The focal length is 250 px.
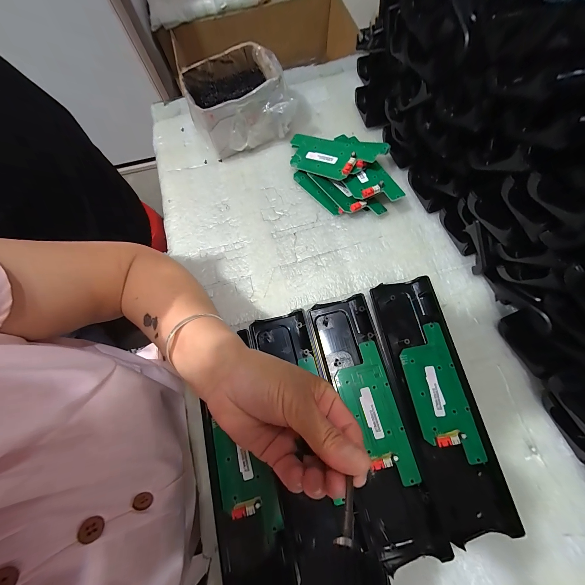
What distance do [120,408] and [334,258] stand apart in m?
0.27

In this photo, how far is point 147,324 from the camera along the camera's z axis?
0.787 ft

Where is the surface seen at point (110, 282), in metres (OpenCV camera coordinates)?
(-0.169, -0.010, 0.234)

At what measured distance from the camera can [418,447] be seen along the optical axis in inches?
10.11

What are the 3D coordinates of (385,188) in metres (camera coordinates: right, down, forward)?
(0.118, -0.132, 0.318)

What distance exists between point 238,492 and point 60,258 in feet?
0.89

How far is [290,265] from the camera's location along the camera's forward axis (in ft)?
1.08

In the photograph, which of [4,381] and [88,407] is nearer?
[4,381]

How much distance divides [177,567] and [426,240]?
1.293 ft

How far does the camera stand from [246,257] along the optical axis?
337mm

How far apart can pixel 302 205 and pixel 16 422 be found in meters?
0.34

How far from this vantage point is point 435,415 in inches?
10.21

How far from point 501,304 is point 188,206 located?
428 mm

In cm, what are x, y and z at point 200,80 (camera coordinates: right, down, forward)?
(-13.1, -30.2, 35.7)

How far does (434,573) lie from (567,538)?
0.13 m

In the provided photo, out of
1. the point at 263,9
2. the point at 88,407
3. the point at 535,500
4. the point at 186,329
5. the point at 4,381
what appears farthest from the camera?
the point at 263,9

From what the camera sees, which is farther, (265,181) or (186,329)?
(265,181)

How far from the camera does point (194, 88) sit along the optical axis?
0.37 metres

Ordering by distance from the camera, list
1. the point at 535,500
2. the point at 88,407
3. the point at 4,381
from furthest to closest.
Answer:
1. the point at 535,500
2. the point at 88,407
3. the point at 4,381

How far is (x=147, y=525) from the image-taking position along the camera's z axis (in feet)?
0.51

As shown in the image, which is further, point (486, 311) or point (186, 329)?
point (486, 311)

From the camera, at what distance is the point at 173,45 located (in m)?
1.00

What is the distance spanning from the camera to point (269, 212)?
357 mm
